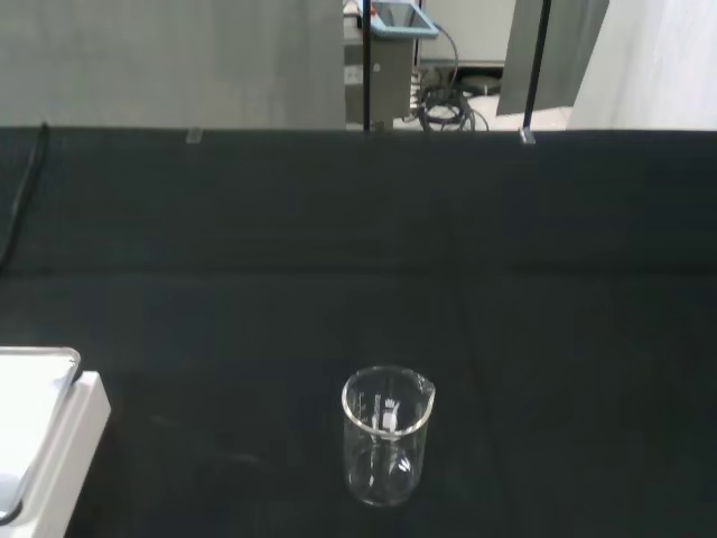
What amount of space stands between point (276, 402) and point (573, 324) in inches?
12.57

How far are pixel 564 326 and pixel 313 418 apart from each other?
0.283 m

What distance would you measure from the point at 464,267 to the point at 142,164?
0.462 meters

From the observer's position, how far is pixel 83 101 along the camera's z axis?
1576mm

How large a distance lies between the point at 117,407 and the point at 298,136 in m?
0.525

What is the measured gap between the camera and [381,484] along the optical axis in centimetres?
53.3

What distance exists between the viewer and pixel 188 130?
100.9cm

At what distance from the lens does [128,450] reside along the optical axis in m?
0.578

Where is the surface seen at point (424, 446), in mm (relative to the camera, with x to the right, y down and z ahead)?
(49, 138, 537)

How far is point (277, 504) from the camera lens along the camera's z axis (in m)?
0.543

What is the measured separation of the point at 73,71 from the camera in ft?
5.025

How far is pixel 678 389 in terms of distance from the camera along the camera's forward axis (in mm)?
653

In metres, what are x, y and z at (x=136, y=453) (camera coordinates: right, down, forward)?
(-0.188, 0.153, 0.576)

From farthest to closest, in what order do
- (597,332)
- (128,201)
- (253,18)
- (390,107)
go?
(390,107) > (253,18) > (128,201) > (597,332)

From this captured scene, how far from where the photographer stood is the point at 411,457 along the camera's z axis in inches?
20.63

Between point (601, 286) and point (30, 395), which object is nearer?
point (30, 395)

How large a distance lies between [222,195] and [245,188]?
33mm

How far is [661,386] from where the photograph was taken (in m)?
0.655

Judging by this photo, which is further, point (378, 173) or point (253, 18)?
point (253, 18)

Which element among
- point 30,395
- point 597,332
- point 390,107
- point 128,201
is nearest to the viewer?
point 30,395

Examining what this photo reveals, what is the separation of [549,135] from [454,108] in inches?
61.13

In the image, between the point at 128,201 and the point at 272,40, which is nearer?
the point at 128,201

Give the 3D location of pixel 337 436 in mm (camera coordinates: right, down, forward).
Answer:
(-21, 145, 596)
